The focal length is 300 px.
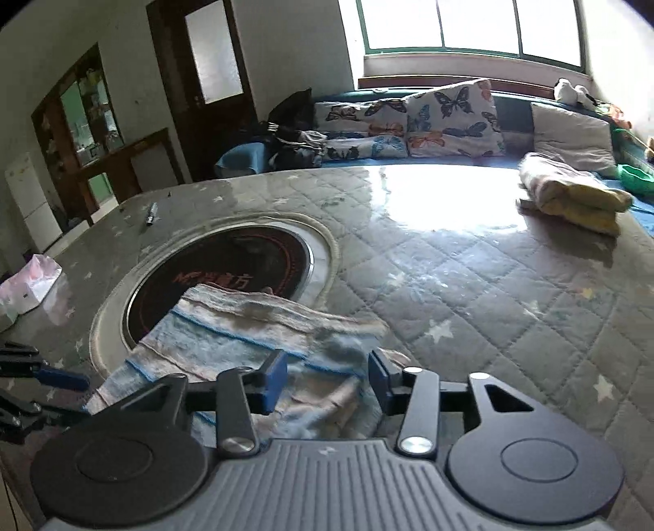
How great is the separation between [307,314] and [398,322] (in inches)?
2.89

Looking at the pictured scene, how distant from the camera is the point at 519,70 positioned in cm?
164.4

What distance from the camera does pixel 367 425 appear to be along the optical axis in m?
0.157

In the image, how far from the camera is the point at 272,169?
61.98 inches

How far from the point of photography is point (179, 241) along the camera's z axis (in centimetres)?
43.4

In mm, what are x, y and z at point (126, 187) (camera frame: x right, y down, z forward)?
(-2217, -1052, 2695)

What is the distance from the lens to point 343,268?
305 millimetres

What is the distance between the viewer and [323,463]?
0.166 feet

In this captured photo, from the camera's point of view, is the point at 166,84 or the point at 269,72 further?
the point at 166,84

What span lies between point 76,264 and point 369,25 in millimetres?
2791

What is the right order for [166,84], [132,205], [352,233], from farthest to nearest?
[166,84], [132,205], [352,233]

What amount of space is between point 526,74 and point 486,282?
2.661m

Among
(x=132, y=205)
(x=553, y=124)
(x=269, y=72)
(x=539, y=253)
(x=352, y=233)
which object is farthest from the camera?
(x=269, y=72)

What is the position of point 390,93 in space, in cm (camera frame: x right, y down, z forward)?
(39.8, -119.3, 162.1)

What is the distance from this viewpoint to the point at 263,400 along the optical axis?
95mm

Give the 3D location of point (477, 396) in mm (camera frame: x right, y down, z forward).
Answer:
(43, 32, 75)

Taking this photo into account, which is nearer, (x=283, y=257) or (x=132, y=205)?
(x=283, y=257)

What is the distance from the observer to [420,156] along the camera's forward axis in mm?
1539

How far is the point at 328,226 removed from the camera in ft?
1.233

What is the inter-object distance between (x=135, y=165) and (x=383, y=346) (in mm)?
3410

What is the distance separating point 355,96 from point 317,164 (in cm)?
61.5

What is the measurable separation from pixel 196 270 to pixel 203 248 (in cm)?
5.6

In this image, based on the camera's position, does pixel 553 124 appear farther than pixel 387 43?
No
